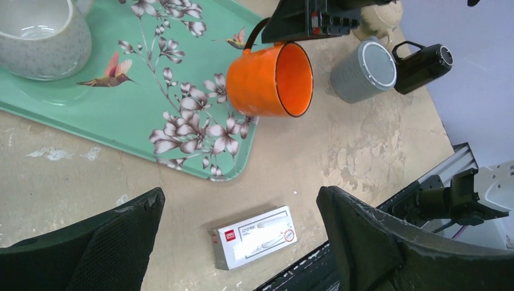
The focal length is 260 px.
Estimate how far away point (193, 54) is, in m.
0.401
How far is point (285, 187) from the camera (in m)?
0.426
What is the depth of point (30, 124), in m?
0.291
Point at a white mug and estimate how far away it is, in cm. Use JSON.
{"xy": [63, 45], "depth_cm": 25.5}
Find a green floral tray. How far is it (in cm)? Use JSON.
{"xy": [143, 103], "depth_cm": 35.0}
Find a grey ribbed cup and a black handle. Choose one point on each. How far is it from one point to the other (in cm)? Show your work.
Grey ribbed cup: at (363, 76), depth ≈ 46.6 cm
Black handle: at (261, 24), depth ≈ 32.8 cm
Difference across the image ≈ 18.5 cm
Depth difference = 46.6 − 32.8 = 13.8 cm
Straight-line distance = √(difference across the image² + depth difference²) = √(18.5² + 13.8²) = 23.1 cm
